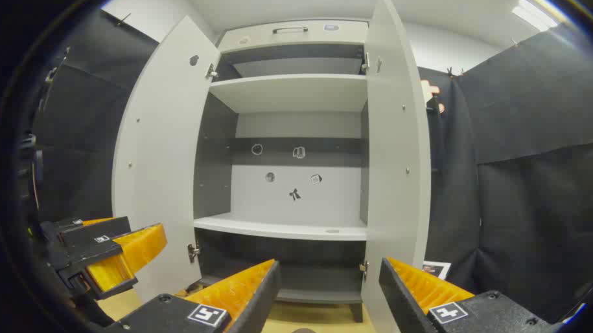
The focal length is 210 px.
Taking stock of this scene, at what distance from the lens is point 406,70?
226 mm

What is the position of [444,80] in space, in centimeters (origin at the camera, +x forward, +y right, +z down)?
(100.0, 94.0, -67.9)

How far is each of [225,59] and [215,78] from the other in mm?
123

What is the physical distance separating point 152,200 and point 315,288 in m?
0.467

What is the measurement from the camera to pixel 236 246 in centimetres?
71.5

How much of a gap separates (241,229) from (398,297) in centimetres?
44.1

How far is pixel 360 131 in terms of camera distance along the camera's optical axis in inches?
28.80

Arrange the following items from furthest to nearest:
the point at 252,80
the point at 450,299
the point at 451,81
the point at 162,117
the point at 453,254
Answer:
1. the point at 451,81
2. the point at 453,254
3. the point at 252,80
4. the point at 162,117
5. the point at 450,299

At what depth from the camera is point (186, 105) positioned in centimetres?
46.8

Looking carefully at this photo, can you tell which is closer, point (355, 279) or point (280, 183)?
point (355, 279)

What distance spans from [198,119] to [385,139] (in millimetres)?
490

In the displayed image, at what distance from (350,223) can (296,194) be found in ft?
0.746

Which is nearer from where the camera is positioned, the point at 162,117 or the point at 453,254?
the point at 162,117

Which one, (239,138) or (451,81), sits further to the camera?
(451,81)

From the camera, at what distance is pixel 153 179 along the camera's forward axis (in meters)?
0.369

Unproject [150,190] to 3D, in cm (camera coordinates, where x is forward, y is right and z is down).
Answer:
(35.6, -31.4, 4.9)

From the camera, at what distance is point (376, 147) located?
0.396 m

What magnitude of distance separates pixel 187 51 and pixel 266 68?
1.192 ft

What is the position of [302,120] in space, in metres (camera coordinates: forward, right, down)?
(0.776, 0.022, -0.200)

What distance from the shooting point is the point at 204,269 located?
0.503 meters

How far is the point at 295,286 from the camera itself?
0.466m

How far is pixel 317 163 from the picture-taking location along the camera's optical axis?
746mm

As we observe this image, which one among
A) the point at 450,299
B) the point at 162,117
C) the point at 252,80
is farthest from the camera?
the point at 252,80
